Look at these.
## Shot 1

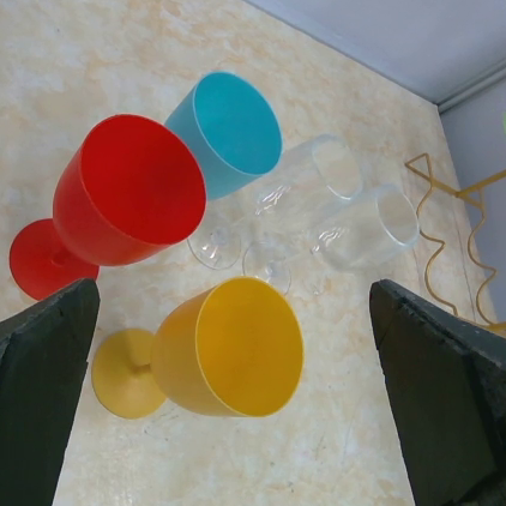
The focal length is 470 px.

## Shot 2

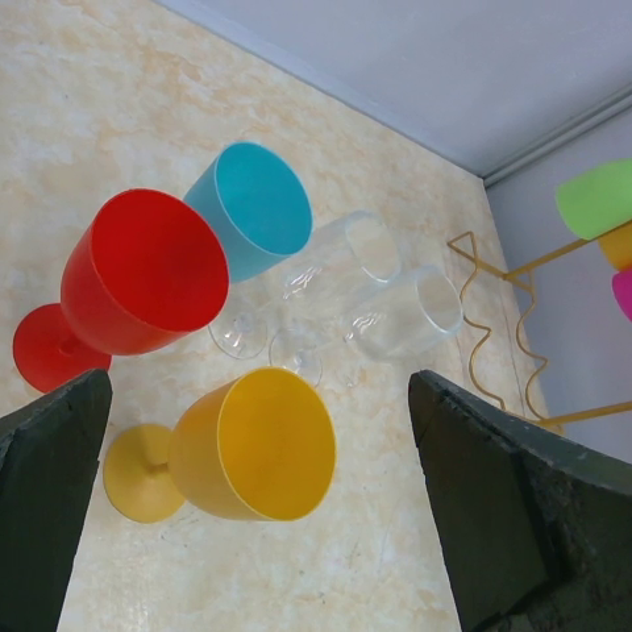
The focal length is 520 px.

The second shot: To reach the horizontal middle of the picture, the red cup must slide right.
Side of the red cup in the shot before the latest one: left.
